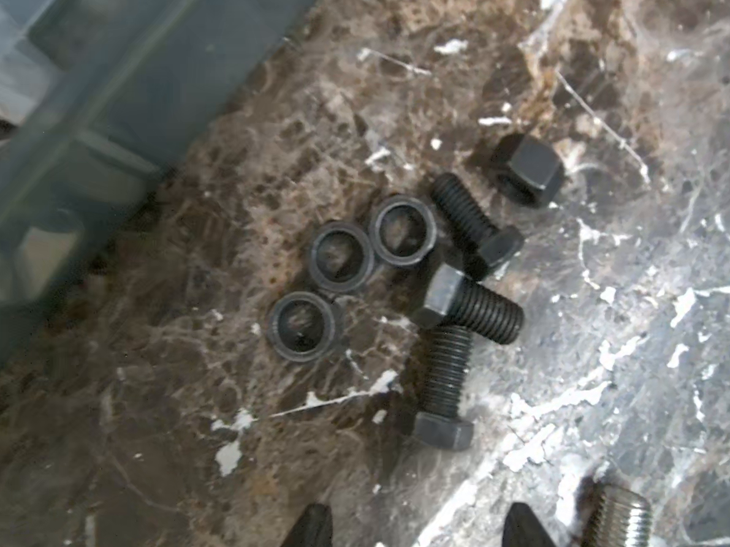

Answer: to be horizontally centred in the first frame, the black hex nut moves left.
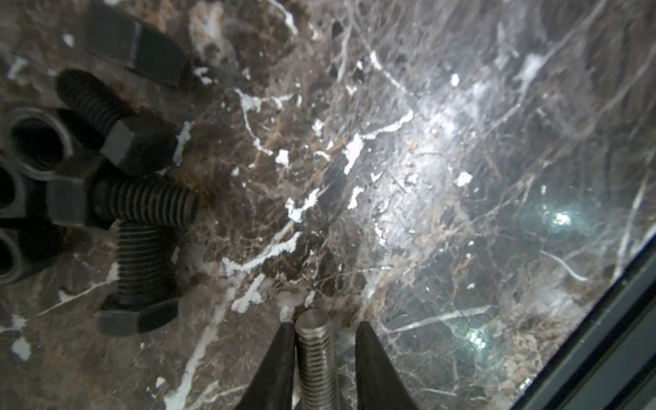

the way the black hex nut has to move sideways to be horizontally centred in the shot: right.
